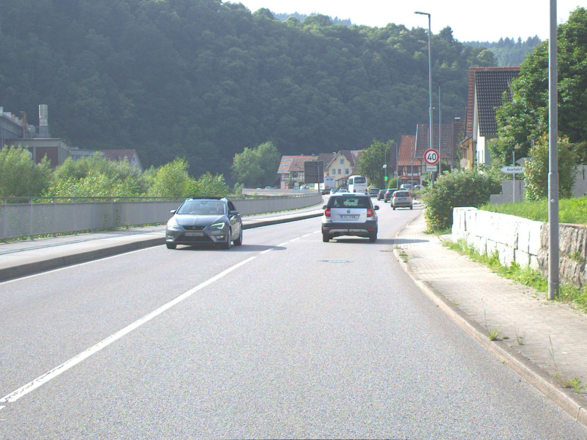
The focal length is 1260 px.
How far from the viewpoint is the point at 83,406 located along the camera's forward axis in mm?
9179

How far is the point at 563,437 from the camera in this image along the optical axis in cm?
815

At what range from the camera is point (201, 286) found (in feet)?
67.5

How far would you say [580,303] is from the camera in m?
16.0

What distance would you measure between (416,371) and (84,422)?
3.63 meters

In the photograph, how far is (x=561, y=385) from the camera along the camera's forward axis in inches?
382

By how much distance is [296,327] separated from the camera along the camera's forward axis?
1473 centimetres

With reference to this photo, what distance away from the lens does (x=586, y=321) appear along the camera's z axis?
46.1 ft

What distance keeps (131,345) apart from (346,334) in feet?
8.47

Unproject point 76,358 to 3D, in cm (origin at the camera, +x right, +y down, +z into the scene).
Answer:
(-203, 129, 1181)

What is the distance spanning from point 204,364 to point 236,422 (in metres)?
2.96

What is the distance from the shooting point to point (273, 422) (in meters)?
8.54

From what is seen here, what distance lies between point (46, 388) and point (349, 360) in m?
3.14

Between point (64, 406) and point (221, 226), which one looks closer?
point (64, 406)

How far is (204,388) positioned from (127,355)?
2.15 m

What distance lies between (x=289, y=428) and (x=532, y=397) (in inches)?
96.5

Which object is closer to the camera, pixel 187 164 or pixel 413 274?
pixel 413 274

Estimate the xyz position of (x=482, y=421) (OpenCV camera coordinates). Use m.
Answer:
(1.31, 1.39, 8.71)

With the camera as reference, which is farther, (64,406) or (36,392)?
(36,392)

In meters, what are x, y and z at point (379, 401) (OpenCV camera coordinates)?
(0.65, 1.38, 9.60)

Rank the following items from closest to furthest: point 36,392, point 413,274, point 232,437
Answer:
1. point 232,437
2. point 36,392
3. point 413,274

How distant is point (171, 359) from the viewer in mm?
11678

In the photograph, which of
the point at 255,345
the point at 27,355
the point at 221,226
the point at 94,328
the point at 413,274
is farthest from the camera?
the point at 221,226
